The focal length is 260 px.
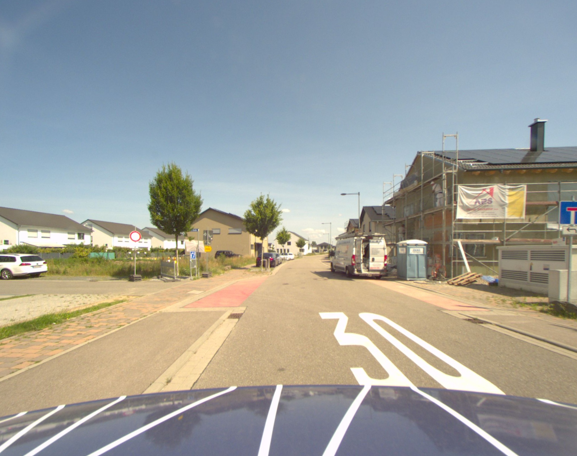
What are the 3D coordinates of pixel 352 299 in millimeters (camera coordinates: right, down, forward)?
(2258, 2554, 9118)

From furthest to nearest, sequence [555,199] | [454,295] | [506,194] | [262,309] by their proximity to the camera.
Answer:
1. [555,199]
2. [506,194]
3. [454,295]
4. [262,309]

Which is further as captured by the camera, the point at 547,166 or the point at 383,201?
the point at 383,201

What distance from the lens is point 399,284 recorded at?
13770 mm

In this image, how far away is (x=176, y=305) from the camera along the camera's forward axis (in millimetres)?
8314

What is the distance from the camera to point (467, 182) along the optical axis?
1511 cm

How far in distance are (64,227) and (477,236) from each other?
61644 millimetres

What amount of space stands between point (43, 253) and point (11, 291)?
2810cm

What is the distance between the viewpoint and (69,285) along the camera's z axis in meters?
12.7

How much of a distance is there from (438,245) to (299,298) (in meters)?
10.7

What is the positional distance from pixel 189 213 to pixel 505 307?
13.8m

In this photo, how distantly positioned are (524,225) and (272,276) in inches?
553

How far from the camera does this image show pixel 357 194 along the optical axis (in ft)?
74.3

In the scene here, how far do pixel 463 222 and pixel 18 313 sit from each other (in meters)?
19.3

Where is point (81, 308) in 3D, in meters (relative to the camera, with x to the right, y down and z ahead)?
(-6.22, 2.40, 7.41)

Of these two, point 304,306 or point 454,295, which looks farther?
point 454,295

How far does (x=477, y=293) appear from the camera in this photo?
10.6m

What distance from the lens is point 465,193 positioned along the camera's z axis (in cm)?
1413

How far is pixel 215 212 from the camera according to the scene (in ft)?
146

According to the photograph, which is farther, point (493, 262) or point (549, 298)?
point (493, 262)

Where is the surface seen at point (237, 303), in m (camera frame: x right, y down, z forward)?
(-1.74, 2.53, 8.47)

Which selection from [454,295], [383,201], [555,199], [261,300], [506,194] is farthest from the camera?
[383,201]

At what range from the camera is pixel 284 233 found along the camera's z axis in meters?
46.0
